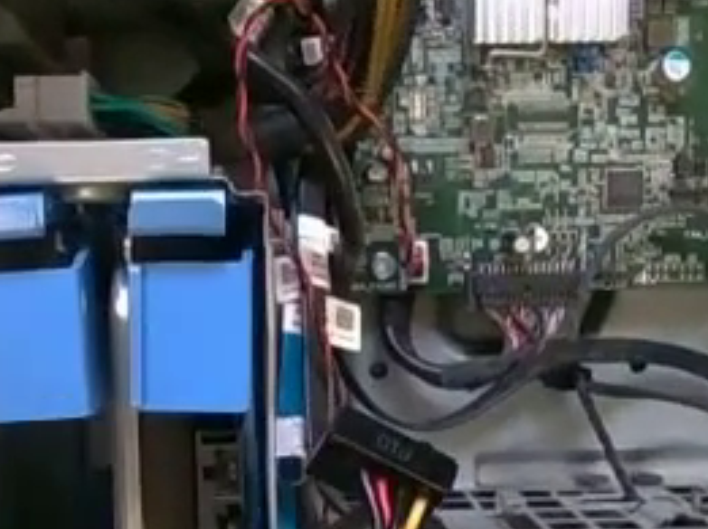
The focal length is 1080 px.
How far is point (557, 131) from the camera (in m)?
0.32
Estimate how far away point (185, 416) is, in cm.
19.4
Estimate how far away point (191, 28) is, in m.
0.31
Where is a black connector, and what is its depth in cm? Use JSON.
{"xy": [359, 443], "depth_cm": 18.5}
